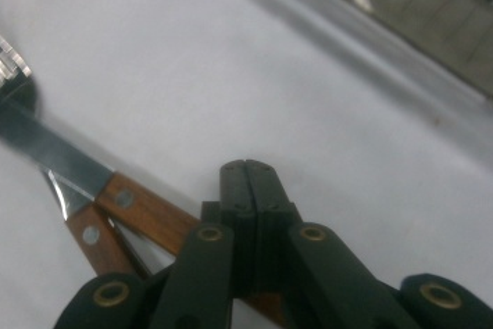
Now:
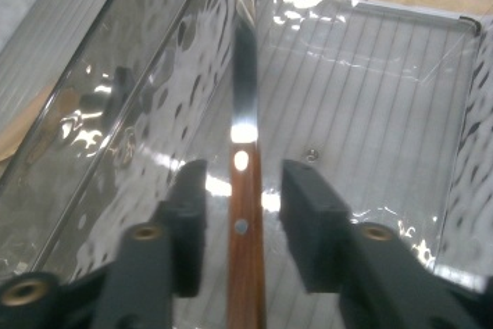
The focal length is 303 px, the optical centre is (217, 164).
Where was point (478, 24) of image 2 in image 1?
out of view
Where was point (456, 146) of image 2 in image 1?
out of view
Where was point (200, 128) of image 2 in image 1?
out of view
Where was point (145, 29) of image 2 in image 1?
out of view
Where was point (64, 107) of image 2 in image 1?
out of view
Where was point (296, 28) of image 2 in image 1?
out of view
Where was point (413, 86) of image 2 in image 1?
out of view
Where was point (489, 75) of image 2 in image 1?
out of view
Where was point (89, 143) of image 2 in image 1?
out of view
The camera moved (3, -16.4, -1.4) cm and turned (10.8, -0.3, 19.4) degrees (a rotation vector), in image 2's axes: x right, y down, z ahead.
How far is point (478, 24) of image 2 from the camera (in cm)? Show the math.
Match in image 1: out of view, so can't triangulate
Depth by eye ≈ 19.6 cm
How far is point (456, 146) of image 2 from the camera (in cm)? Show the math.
Match in image 1: out of view, so can't triangulate
Depth by eye ≈ 17.3 cm
